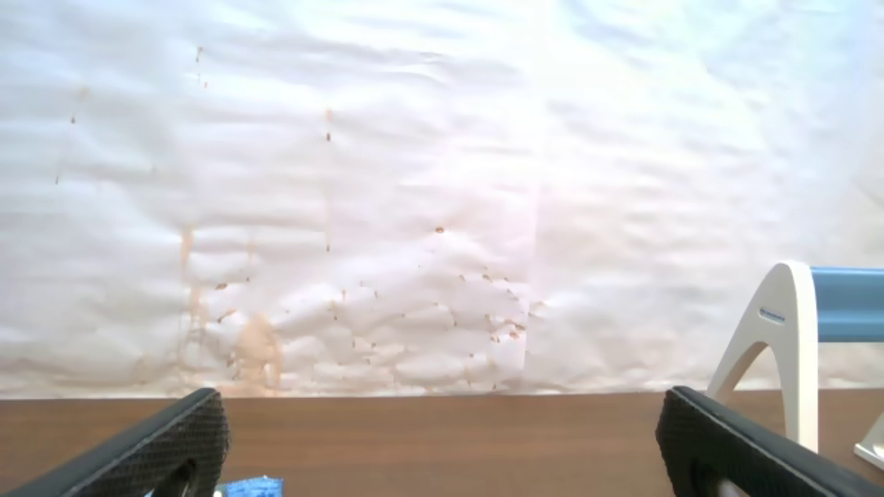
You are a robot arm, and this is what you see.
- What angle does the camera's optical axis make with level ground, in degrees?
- 12°
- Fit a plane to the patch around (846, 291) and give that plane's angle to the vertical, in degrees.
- 30°
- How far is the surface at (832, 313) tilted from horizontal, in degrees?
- 63°
